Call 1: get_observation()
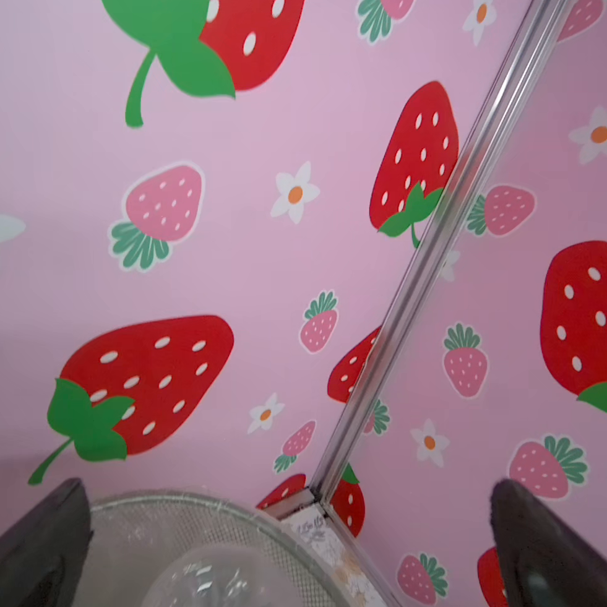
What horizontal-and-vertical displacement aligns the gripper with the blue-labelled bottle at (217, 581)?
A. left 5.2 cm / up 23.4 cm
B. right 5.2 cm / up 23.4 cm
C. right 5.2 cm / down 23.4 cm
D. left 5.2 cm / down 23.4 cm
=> D
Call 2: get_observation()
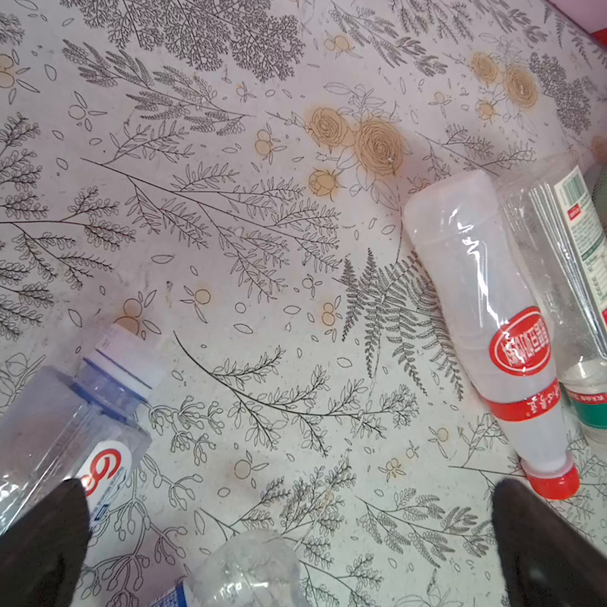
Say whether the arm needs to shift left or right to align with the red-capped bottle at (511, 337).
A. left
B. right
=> B
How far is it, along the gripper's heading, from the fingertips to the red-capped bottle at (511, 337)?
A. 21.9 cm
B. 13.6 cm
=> B
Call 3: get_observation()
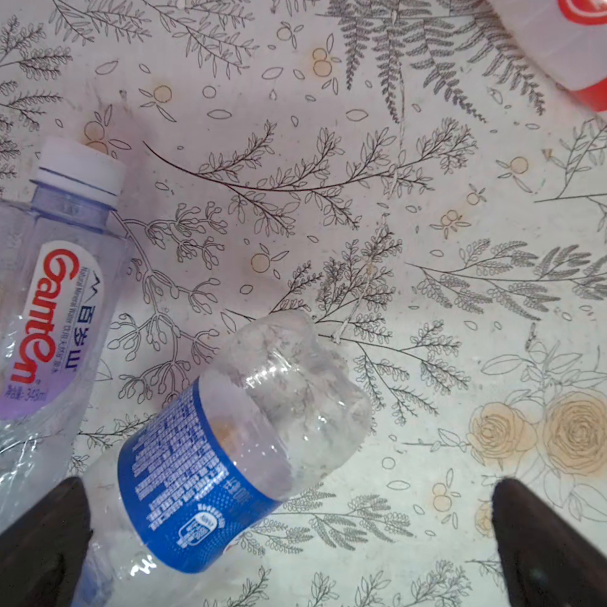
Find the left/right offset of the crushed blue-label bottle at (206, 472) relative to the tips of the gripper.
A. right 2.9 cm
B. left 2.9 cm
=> B
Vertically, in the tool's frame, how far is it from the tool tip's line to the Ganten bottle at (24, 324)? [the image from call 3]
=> Up 0.2 cm.
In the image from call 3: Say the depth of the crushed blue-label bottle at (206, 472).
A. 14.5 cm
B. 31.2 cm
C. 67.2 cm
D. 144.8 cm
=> A
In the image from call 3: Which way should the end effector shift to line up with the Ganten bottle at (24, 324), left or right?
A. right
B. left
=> B
